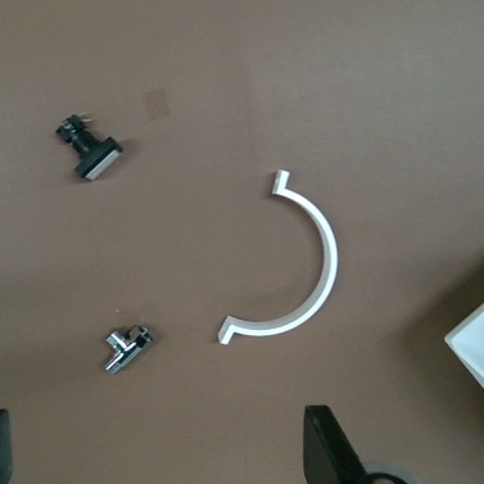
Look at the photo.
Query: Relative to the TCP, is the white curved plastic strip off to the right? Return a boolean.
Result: true
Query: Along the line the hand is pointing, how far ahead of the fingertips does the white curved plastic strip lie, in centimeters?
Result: 35.9 centimeters
